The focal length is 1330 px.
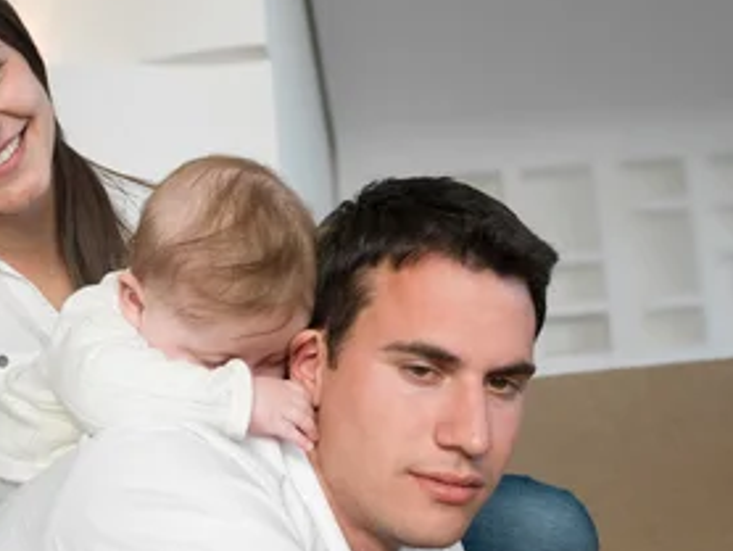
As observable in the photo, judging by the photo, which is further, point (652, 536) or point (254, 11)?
point (254, 11)

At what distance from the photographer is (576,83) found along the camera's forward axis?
5462mm

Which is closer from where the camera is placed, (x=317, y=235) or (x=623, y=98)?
(x=317, y=235)

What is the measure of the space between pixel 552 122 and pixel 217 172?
4.69 m

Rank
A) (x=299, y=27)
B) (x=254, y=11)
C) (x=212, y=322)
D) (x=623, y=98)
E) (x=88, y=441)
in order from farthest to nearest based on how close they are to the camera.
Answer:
(x=623, y=98)
(x=299, y=27)
(x=254, y=11)
(x=212, y=322)
(x=88, y=441)

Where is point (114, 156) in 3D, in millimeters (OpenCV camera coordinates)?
(-518, -243, 2728)

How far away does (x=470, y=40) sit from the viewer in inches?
204

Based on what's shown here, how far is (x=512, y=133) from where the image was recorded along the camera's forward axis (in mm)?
5673

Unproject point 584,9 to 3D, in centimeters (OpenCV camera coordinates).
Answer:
(80, -98, 502)

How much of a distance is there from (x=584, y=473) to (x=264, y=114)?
123 centimetres

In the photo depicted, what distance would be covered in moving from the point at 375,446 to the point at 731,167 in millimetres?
5175

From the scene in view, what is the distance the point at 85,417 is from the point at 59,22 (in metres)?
2.01

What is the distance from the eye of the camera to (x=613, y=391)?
6.28ft

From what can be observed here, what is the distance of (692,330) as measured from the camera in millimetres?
5704

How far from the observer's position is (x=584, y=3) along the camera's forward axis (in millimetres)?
4969

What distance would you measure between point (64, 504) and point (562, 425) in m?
1.11

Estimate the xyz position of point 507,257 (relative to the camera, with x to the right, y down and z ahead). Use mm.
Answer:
(106, -14, 1013)

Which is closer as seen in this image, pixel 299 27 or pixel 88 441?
pixel 88 441

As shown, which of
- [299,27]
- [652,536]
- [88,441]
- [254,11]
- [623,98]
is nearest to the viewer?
[88,441]

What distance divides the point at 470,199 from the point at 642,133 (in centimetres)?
484

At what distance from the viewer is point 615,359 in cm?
553

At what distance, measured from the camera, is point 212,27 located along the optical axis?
278cm

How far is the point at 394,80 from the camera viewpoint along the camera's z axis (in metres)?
5.33
